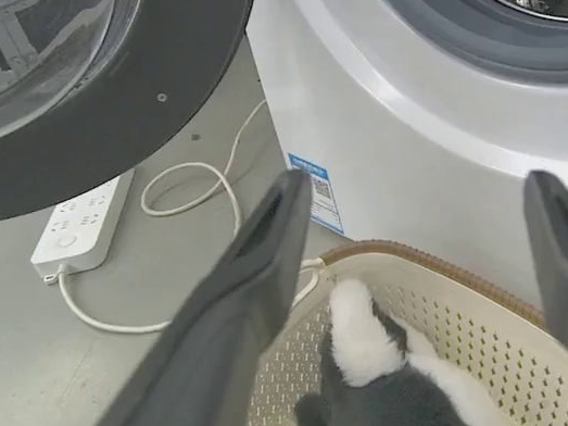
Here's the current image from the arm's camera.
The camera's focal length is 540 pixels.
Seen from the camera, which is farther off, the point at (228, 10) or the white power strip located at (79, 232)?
That's the white power strip located at (79, 232).
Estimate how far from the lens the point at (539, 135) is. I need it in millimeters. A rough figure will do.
About 381 millimetres from the camera.
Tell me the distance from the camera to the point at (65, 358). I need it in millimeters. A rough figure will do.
The depth is 721 millimetres.
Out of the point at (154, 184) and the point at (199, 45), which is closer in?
It's the point at (199, 45).
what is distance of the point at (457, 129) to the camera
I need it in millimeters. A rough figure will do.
It's 443 millimetres away.
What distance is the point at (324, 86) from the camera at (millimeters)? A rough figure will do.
That's 526 millimetres.
